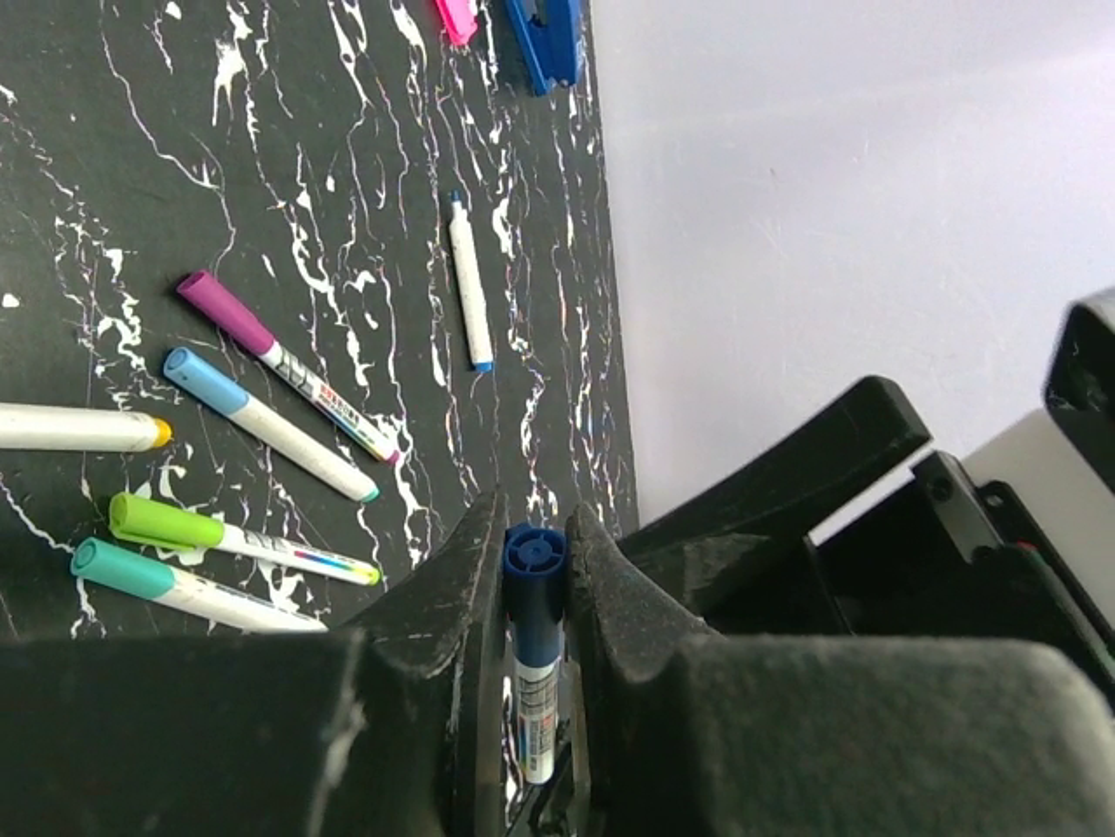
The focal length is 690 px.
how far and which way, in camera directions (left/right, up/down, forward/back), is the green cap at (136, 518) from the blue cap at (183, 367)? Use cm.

0.7 cm left; 5.2 cm down; 1.6 cm back

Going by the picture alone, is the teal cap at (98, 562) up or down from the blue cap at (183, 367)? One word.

Down

